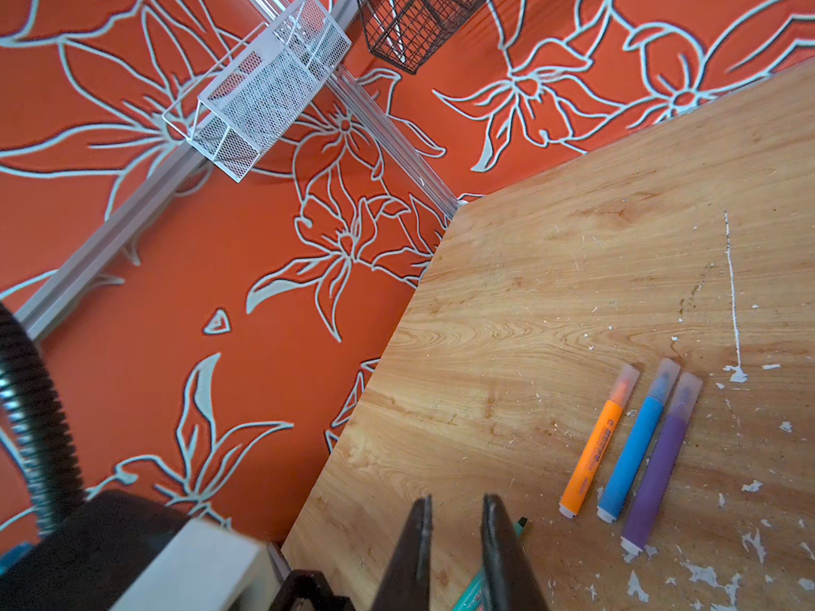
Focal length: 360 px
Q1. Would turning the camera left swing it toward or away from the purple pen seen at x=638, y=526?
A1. away from

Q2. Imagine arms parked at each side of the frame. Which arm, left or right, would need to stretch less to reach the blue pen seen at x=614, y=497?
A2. right

